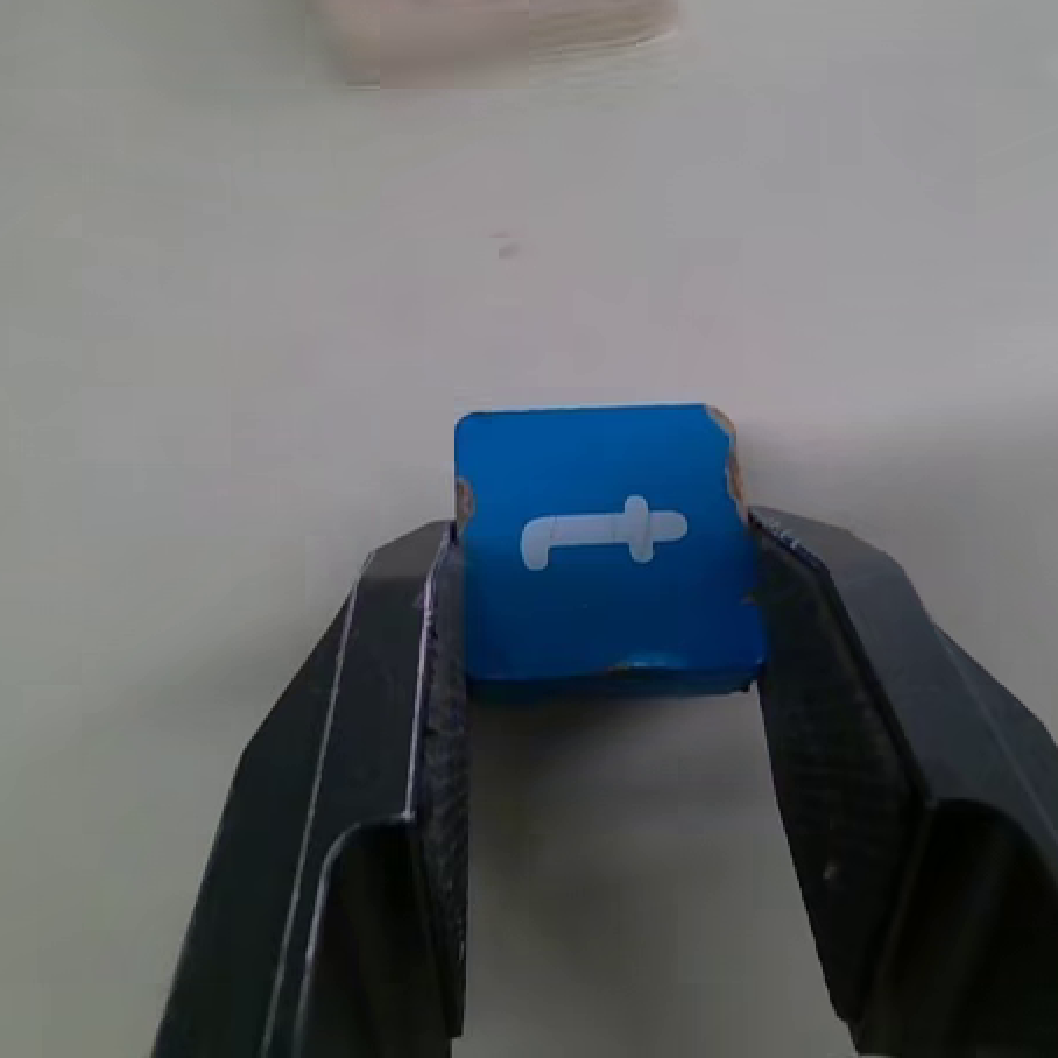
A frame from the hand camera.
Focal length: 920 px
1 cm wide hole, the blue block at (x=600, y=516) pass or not Nope.
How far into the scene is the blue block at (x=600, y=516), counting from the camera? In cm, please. 9.7 cm.
